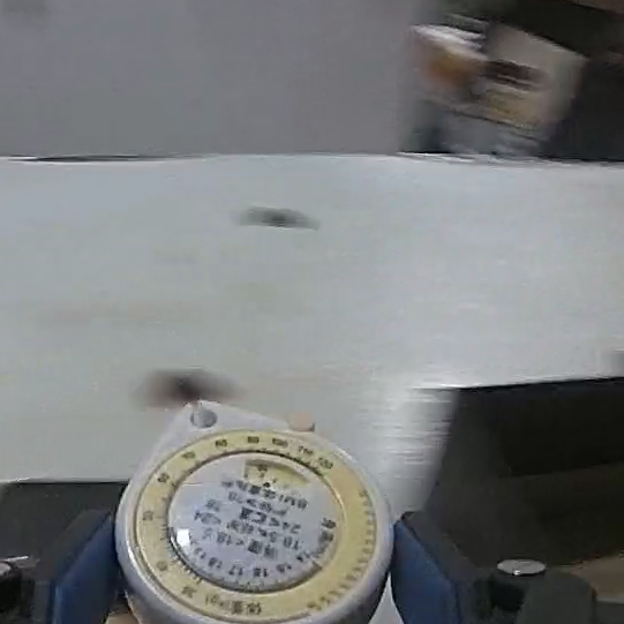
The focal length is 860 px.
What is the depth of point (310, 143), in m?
1.275
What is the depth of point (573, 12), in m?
1.191
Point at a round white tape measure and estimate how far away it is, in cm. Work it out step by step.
Pixel: (254, 538)
Endpoints: (120, 504), (381, 591)
Apparent span = √((381 − 120)² + (591 − 504)²) = 275 px
Actual span ≈ 4.3 cm
Depth = focal length × actual span / apparent span = 860 × 4.3 / 275 = 13.4 cm
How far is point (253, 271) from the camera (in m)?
0.455
